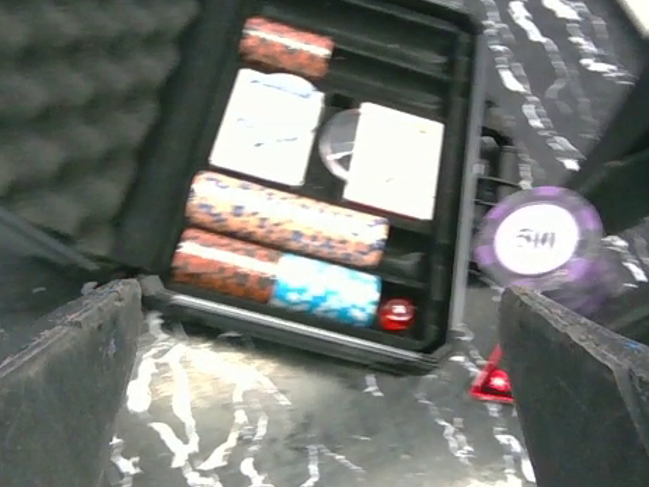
Need depth of the spot at (281, 281) from the camera.
a: 19.1 centimeters
b: 85.0 centimeters
c: 40.2 centimeters
d: 179.4 centimeters
Answer: c
Taking 100 centimeters as the threshold, is the red die located at (394, 315) beyond it from the camera?
a: No
b: Yes
Answer: a
Distance of the spot at (178, 447) from the lens?
a: 73.8 centimeters
b: 39.5 centimeters
Answer: b
What's the depth of the spot at (46, 148) in this frame?
a: 67.0 centimeters
b: 94.2 centimeters
c: 47.7 centimeters
d: 33.9 centimeters
Answer: d
If I'm looking through this camera, how far away is the spot at (440, 44)?
a: 54.1 centimeters
b: 17.4 centimeters
c: 9.9 centimeters
d: 30.7 centimeters
Answer: a
